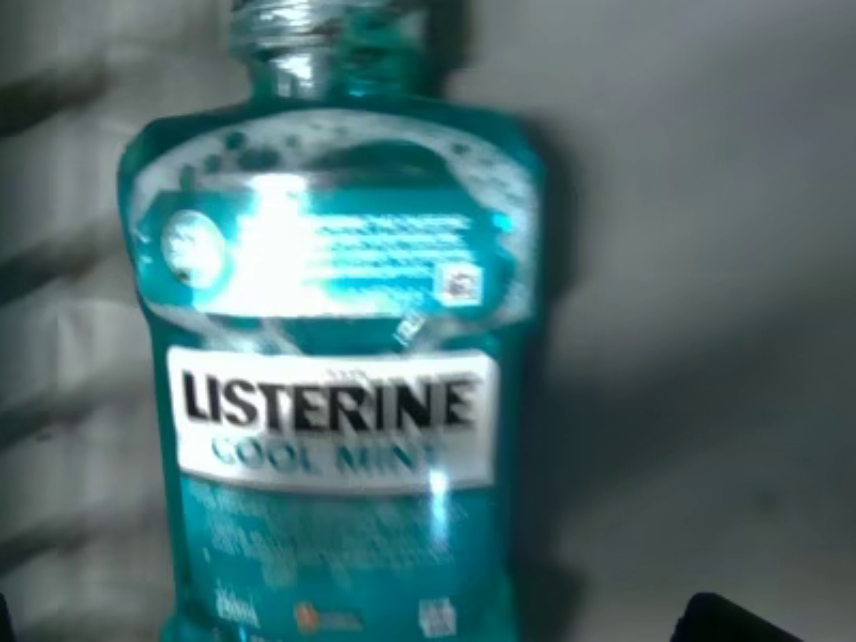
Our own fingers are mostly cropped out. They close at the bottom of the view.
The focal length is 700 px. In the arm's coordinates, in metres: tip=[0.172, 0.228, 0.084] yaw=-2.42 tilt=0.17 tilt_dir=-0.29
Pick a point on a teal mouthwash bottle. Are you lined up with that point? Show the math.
Teal mouthwash bottle: at (334, 202)
Where the gripper would land: (346, 525)
Gap right in the picture ≈ -0.002 m
Gap up in the picture ≈ 0.055 m
Picture right, in the arm's axes = (cos(yaw), sin(yaw)) = (cos(-2.42), sin(-2.42)) = (-0.751, -0.661)
Picture up, in the arm's axes = (-sin(yaw), cos(yaw)) = (0.661, -0.751)
Move = gap right × picture right + gap up × picture up = -0.002 × (-0.751, -0.661) + 0.055 × (0.661, -0.751) = (0.038, -0.040) m
Goal = tip + move = (0.172, 0.228) + (0.038, -0.040) = (0.210, 0.188) m
Distance to move = √(0.038² + (-0.040)²) = 0.055 m
Lined up (within 0.02 m)? 0.055 ≥ 0.02, so no
